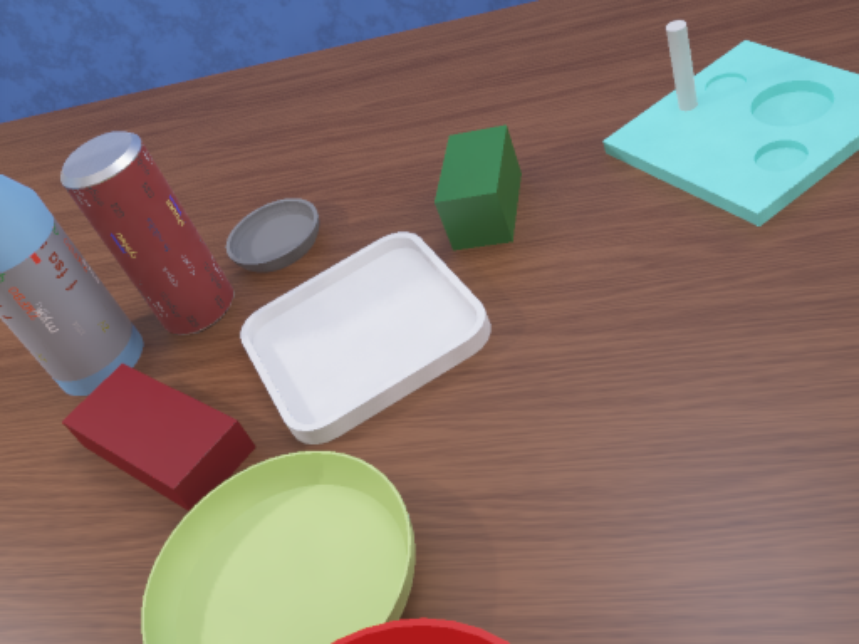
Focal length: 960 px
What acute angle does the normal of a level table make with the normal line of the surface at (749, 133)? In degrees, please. 0
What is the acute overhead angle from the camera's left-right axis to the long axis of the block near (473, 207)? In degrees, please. 81
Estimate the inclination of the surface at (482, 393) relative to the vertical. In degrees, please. 90
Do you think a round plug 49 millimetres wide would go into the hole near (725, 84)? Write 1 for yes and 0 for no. 0
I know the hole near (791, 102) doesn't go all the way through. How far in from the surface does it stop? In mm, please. 9
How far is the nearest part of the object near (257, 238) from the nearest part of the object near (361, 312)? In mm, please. 38
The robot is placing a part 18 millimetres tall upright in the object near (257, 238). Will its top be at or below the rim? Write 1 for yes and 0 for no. 0
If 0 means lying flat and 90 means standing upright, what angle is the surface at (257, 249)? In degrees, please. 0
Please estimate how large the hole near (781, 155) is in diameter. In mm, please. 30
